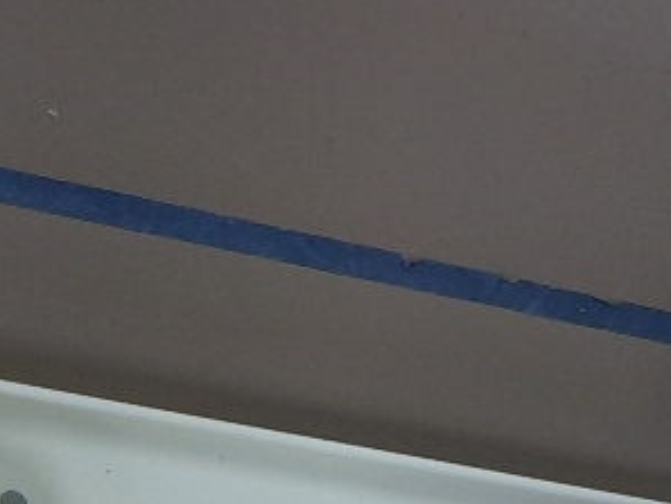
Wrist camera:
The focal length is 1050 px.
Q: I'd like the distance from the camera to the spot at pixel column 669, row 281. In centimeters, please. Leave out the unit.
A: 32.1
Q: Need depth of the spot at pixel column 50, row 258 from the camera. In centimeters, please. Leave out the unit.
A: 30.4
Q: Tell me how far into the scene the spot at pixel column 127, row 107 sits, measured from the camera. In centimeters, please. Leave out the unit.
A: 31.0
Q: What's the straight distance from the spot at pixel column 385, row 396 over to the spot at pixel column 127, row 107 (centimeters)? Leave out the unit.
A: 11.2
